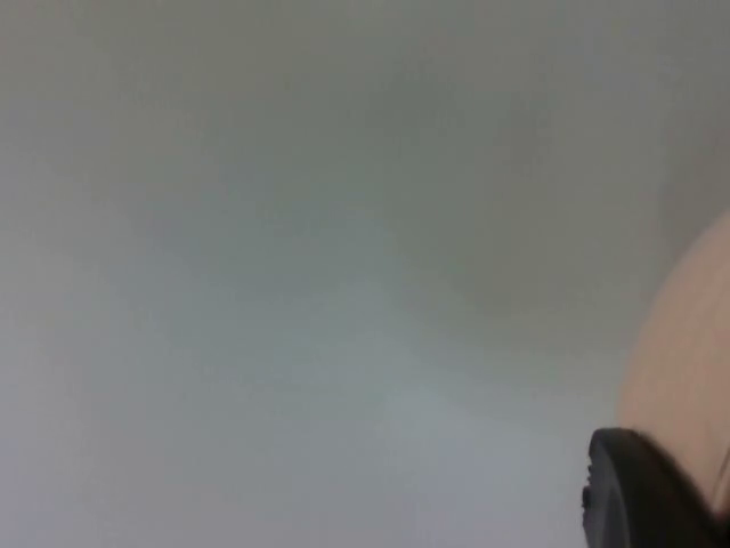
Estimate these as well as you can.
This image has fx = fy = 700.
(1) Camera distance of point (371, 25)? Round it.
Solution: roughly 21 centimeters
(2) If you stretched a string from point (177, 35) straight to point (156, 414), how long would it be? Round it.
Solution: roughly 12 centimeters
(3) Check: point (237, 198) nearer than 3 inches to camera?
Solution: nope
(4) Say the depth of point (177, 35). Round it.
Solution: roughly 21 centimeters
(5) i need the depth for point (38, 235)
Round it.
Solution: roughly 21 centimeters
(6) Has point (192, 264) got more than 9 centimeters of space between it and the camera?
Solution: yep
